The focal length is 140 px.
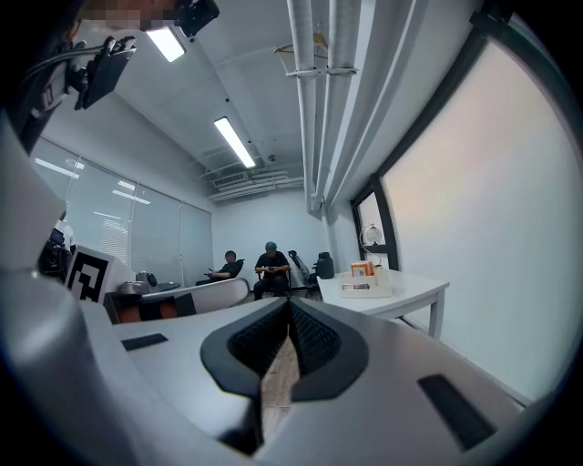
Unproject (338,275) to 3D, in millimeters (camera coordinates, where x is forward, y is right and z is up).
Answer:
(1168, 415, -387)

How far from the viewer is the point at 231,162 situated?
316.0cm

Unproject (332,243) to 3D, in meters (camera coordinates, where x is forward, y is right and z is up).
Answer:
(3.206, 0.955, -0.269)

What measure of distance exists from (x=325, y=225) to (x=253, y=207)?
204.1 cm

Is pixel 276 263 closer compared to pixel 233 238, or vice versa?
pixel 276 263

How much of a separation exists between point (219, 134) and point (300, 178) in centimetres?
205.8

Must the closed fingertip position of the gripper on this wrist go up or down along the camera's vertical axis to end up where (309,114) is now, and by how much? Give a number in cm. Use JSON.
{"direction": "up", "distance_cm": 94.3}

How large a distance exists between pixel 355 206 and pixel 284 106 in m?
2.068

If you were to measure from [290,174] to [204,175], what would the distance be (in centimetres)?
213.5

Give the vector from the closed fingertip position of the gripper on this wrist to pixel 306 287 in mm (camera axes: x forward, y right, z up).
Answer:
(3093, 359, -1283)

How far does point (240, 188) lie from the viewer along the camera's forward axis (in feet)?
11.061

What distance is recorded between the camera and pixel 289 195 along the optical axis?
3.743 metres

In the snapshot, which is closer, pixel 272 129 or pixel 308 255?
pixel 272 129

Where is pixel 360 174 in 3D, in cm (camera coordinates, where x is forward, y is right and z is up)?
(144.5, 79.7, 67.8)

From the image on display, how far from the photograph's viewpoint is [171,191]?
2.319 metres

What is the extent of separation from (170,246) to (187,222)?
72.2 cm

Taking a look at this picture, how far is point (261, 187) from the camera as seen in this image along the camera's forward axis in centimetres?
347.1

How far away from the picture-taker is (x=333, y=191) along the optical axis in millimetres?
2453

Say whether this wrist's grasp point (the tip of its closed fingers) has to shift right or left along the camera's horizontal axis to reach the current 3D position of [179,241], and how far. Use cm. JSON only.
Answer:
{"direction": "left", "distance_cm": 239.3}

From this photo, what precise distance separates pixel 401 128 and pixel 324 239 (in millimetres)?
2916

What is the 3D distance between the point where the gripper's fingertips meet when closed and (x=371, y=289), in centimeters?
62.1

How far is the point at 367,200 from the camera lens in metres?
1.863

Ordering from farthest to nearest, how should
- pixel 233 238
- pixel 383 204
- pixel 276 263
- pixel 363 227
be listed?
pixel 233 238
pixel 276 263
pixel 363 227
pixel 383 204

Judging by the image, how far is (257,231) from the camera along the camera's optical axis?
363.5 centimetres

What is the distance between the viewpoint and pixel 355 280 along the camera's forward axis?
1.961 ft

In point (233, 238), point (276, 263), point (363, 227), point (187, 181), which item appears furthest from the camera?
point (233, 238)

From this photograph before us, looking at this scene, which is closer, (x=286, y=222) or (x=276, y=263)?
(x=276, y=263)
